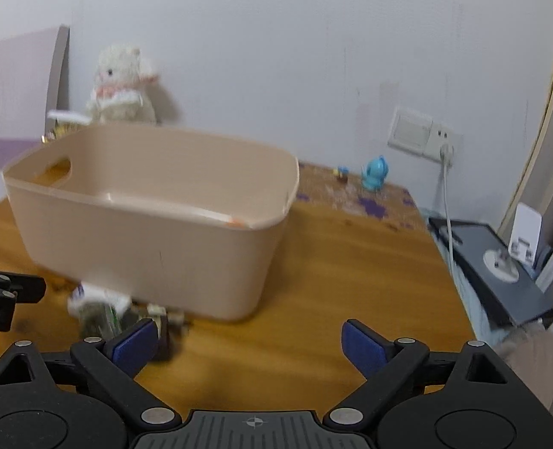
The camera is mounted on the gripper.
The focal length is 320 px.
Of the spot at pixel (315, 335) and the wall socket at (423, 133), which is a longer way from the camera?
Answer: the wall socket at (423, 133)
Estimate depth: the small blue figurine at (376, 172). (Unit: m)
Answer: 0.622 m
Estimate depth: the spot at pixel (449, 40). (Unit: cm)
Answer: 53.1 cm
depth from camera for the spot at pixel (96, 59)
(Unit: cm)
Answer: 60.9 cm
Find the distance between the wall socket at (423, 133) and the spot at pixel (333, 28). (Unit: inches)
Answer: 11.8 in
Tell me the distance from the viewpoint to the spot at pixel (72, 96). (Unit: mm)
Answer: 655 mm
